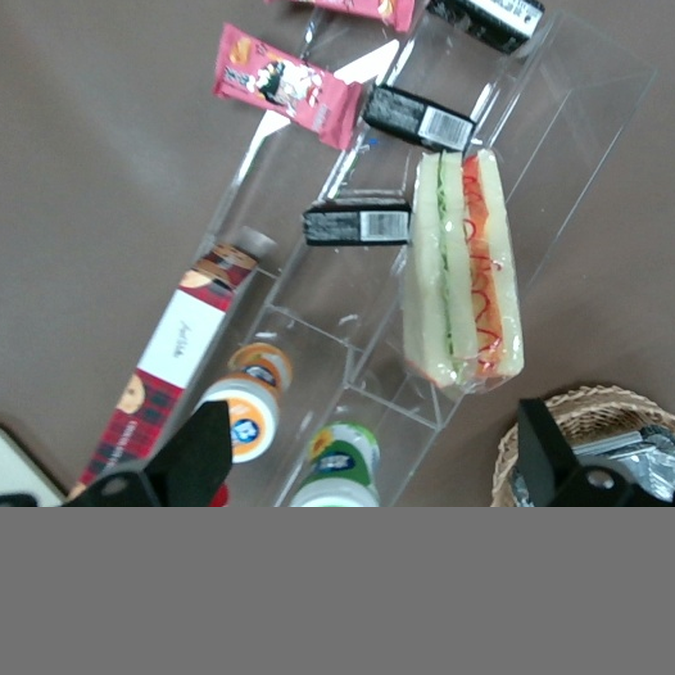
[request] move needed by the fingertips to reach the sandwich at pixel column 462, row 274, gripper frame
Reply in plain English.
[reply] That's 37 millimeters right, 18 millimeters up and 114 millimeters forward.
